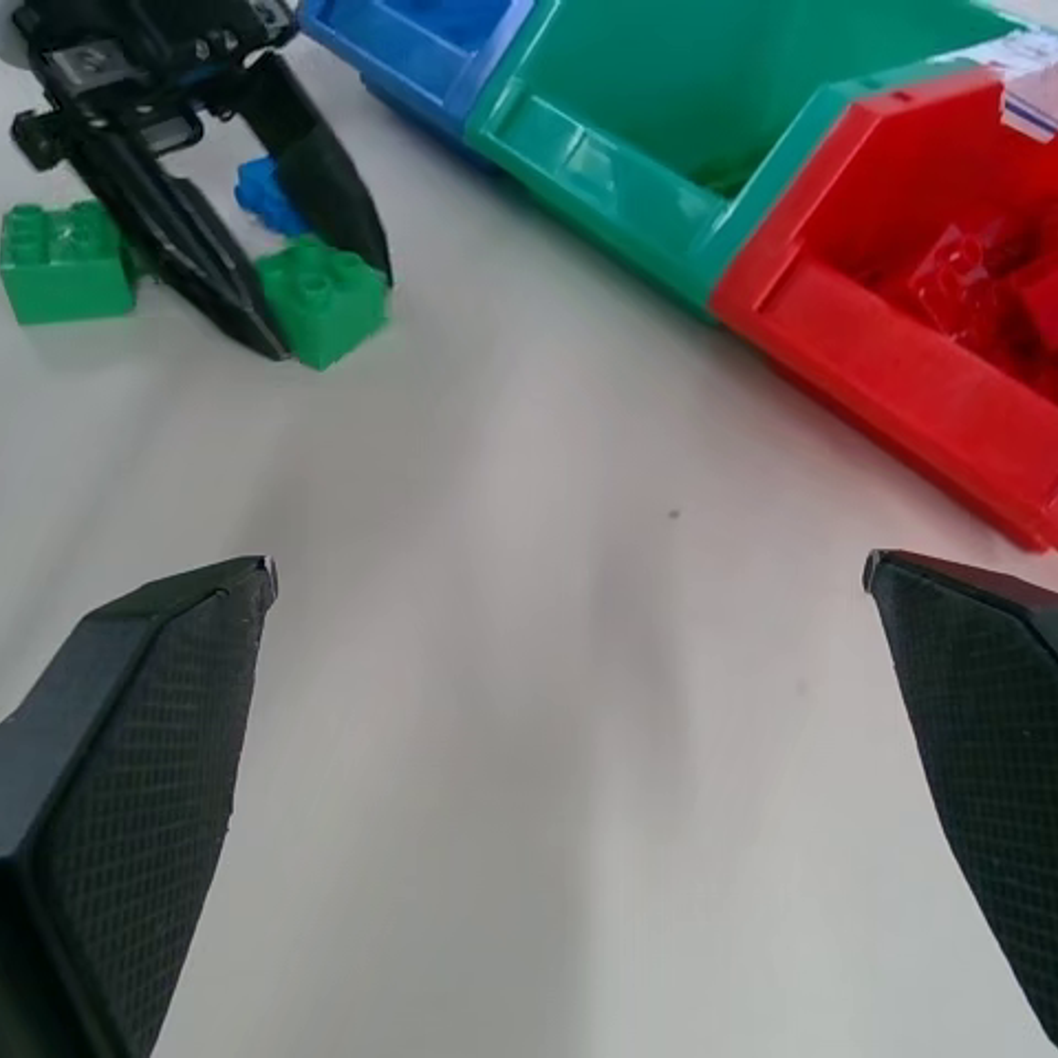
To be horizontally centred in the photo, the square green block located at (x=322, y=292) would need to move right.
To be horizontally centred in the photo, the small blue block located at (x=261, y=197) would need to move right.
